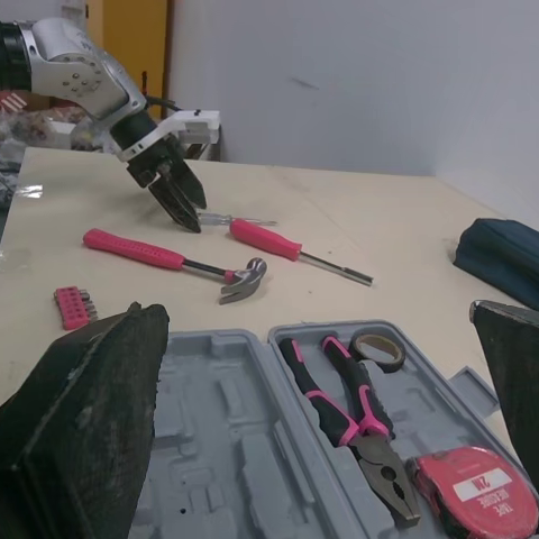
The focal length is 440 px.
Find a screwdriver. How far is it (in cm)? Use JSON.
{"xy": [244, 230], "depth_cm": 49.8}
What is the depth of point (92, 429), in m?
0.062
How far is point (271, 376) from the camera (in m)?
0.295
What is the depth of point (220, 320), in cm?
37.2
